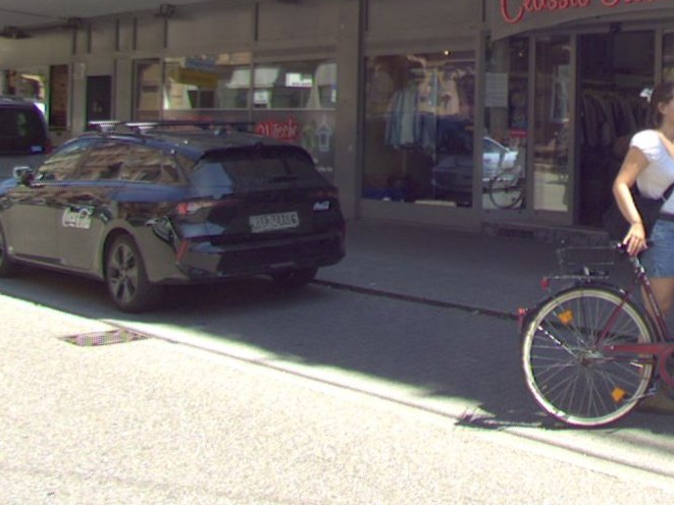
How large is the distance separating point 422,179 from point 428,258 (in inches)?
157

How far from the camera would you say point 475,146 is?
1313 centimetres

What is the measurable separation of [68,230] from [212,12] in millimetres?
8868

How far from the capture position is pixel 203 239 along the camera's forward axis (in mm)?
8310

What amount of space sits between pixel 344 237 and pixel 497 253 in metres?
3.10

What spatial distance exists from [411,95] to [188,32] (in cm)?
593

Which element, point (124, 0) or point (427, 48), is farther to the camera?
point (124, 0)

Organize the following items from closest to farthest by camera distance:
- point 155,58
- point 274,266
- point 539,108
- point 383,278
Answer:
point 274,266
point 383,278
point 539,108
point 155,58

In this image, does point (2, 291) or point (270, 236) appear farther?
point (2, 291)

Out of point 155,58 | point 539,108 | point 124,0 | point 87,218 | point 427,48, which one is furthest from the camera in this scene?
point 155,58

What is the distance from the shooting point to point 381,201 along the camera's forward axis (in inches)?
567

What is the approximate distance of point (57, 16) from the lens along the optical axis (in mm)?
20814

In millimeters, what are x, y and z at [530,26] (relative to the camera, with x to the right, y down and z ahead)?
(2284, -2596, 11829)

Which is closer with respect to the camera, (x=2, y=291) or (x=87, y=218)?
(x=87, y=218)

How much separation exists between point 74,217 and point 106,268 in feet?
2.41

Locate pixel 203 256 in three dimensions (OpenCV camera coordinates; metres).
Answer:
(-0.98, 0.00, 8.30)

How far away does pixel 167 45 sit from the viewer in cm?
1883

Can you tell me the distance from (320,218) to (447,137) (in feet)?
17.6

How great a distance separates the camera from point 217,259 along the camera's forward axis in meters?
8.36

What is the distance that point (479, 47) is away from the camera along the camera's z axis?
12.7 metres

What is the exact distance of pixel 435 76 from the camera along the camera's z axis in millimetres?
13815

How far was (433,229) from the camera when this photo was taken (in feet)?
44.4

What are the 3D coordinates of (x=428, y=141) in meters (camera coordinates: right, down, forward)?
(1.24, -1.44, 13.73)
